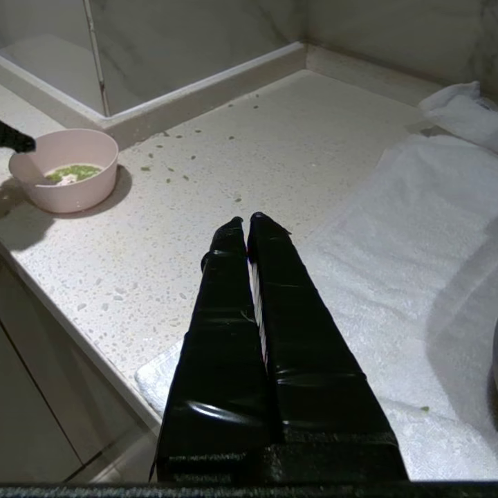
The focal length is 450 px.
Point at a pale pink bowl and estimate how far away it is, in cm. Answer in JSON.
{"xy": [71, 146], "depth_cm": 55.7}
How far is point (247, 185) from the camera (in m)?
0.531
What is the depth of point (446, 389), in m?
0.332
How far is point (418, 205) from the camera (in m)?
0.485
